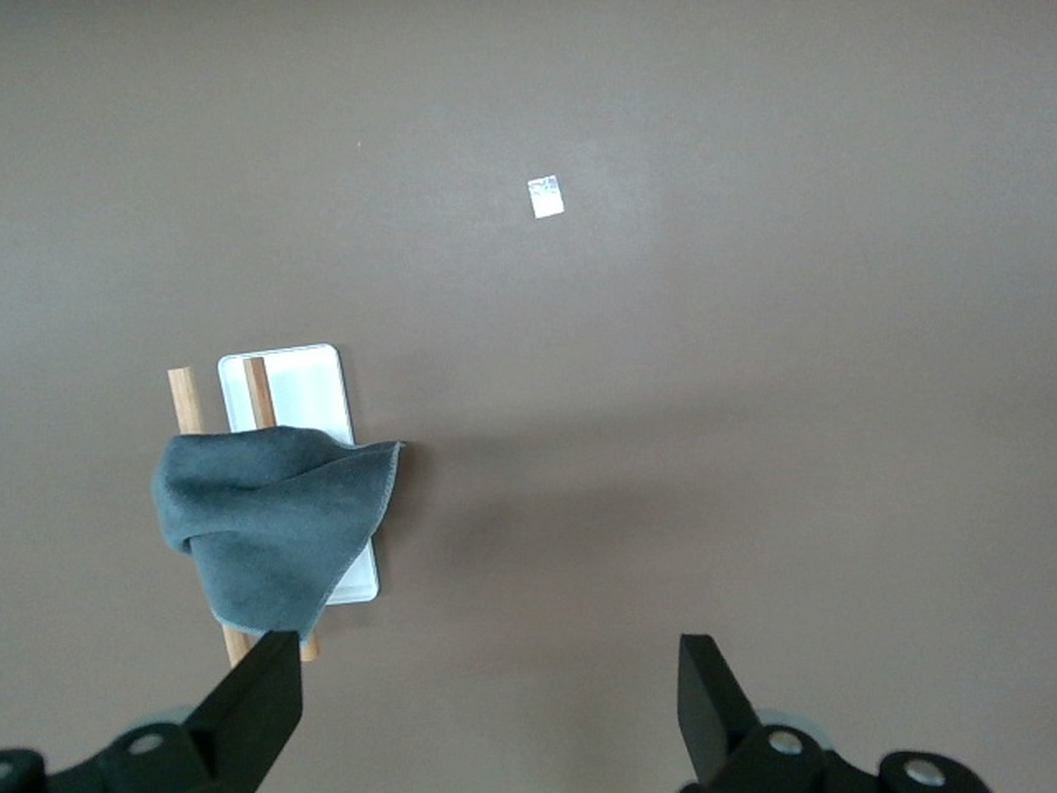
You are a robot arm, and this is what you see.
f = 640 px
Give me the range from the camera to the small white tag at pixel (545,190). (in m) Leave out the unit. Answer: 0.531
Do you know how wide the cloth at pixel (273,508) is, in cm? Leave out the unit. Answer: 14.3
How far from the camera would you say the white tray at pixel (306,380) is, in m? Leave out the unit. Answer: 0.558
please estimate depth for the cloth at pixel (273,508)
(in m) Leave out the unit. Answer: 0.452
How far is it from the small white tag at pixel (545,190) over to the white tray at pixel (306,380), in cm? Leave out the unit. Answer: 26.2
